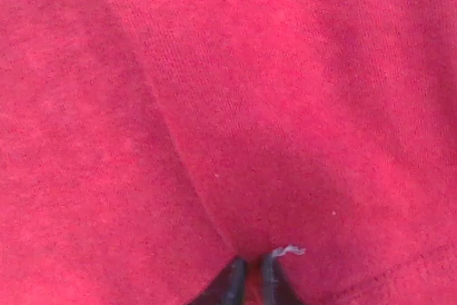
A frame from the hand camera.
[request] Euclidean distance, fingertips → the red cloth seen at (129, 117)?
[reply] about 62 millimeters
